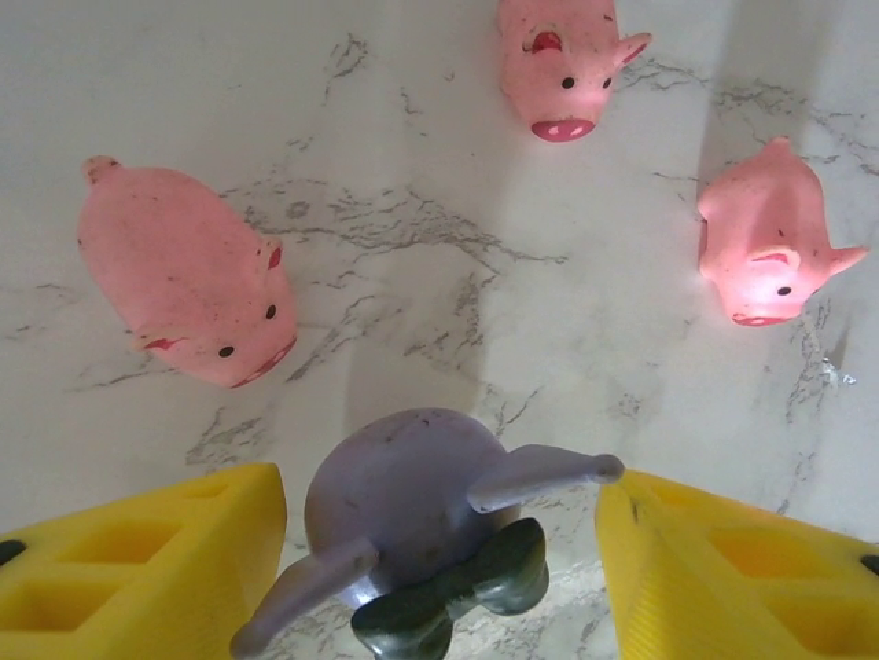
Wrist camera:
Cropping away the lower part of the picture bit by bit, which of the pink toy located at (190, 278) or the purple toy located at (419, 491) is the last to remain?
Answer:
the pink toy
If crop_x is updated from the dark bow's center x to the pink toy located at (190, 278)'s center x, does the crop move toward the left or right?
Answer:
left
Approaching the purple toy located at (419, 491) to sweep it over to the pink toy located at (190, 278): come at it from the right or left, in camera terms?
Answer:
right
